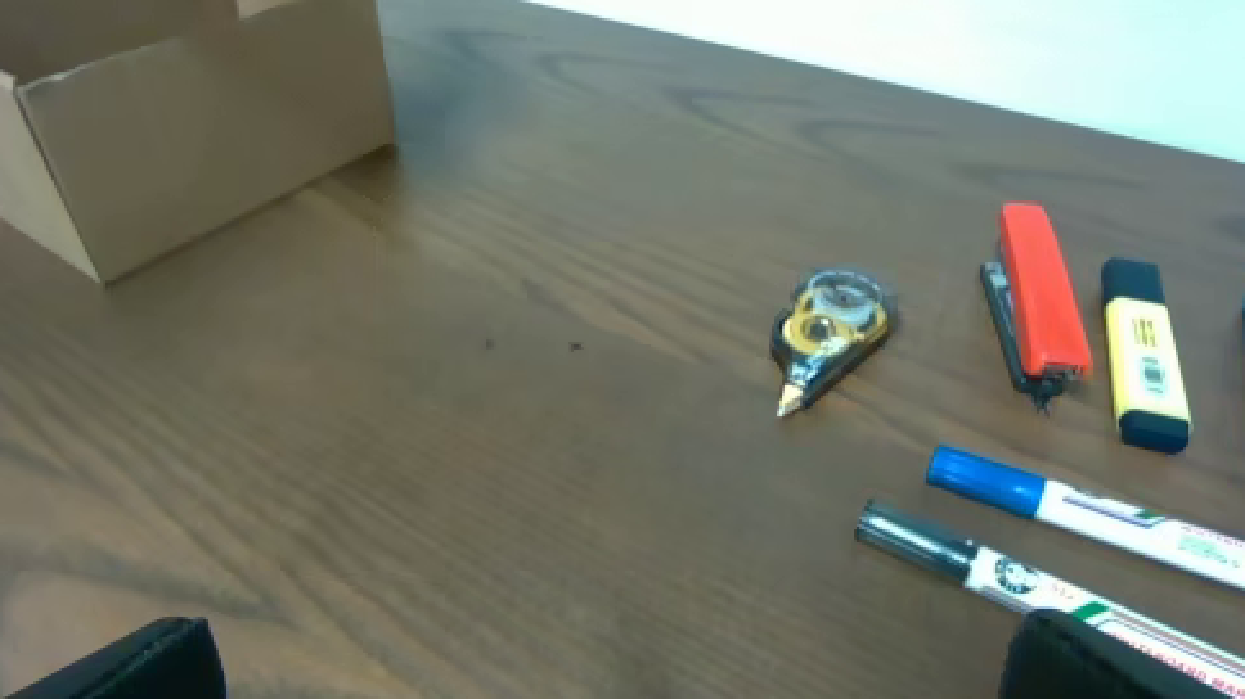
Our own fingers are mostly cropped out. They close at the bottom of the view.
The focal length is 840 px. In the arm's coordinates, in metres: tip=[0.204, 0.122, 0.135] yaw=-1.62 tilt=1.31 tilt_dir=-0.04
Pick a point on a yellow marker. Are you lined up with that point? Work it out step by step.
Yellow marker: pixel (1151, 397)
Spot straight below the gripper: below the picture
Gap right in the picture ≈ 0.214 m
Gap up in the picture ≈ 0.197 m
Picture right, in the arm's axes = (cos(yaw), sin(yaw)) = (cos(-1.62), sin(-1.62)) = (-0.049, -0.999)
Picture up, in the arm's axes = (-sin(yaw), cos(yaw)) = (0.999, -0.049)
Move = gap right × picture right + gap up × picture up = 0.214 × (-0.049, -0.999) + 0.197 × (0.999, -0.049) = (0.186, -0.223) m
Target = tip + move = (0.204, 0.122) + (0.186, -0.223) = (0.390, -0.101) m
Length of the move = √(0.186² + (-0.223)²) = 0.290 m
Lined up (within 0.02 m)? 0.290 ≥ 0.02, so no
